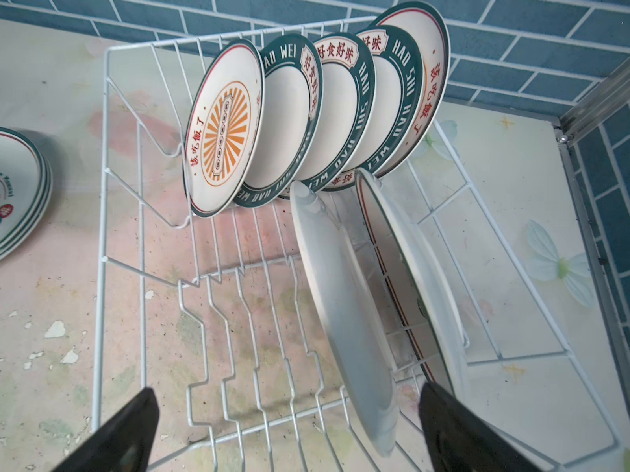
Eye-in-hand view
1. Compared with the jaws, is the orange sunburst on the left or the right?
left
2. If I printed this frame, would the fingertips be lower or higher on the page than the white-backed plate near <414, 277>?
lower
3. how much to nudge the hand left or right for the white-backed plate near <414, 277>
right 68mm
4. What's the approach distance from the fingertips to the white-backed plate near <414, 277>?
approximately 54mm
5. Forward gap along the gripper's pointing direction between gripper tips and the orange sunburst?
approximately 269mm
